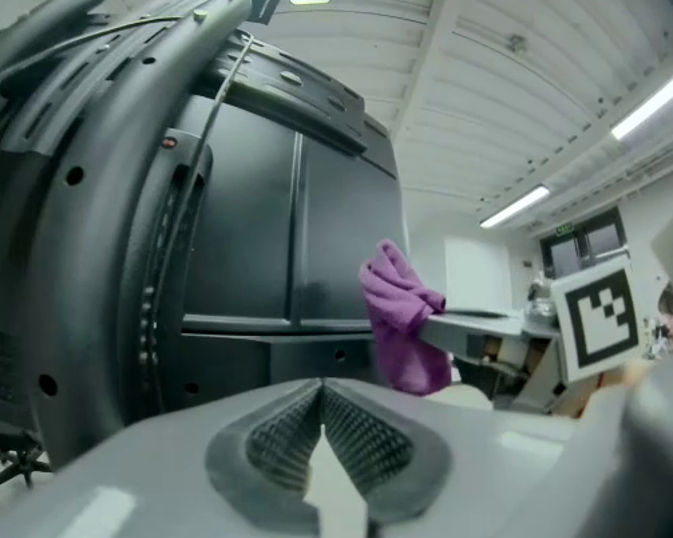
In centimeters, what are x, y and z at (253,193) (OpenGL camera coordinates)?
(-9.8, 9.2, -22.3)

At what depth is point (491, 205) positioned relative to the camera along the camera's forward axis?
2.954 metres

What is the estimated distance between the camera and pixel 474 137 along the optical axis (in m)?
1.747

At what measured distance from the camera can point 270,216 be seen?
232 millimetres

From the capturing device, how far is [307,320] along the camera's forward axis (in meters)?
0.231

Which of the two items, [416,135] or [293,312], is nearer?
[293,312]

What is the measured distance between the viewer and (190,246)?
6.46 inches

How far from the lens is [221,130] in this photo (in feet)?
0.683

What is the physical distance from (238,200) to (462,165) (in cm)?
287.7

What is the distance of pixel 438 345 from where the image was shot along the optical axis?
0.164 m

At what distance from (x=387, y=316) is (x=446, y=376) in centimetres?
8.7

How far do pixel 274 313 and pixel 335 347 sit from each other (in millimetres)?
81

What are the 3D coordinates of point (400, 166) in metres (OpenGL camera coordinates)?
(0.810, 1.270, -2.347)

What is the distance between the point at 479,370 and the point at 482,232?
416.4cm

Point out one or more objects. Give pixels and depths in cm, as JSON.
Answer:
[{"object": "cloth", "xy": [400, 320], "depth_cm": 18.4}, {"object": "screen", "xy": [284, 230], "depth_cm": 24.0}]

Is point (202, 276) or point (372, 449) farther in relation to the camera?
point (202, 276)

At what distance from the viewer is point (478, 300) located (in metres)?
3.076

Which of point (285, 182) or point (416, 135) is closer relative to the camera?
point (285, 182)
